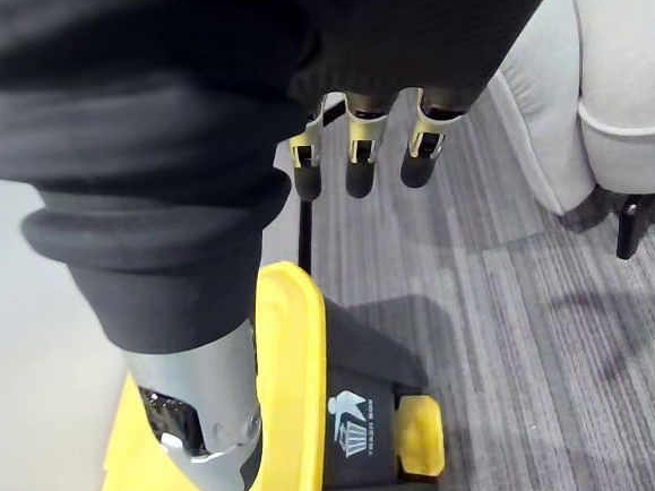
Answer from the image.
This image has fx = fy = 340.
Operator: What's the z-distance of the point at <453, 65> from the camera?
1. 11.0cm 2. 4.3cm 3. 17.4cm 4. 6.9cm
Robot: 4
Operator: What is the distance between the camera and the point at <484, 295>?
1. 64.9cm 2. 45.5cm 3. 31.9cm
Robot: 1
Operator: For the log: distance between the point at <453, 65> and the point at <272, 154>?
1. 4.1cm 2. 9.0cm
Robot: 1
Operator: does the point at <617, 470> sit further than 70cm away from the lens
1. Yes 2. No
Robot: 2
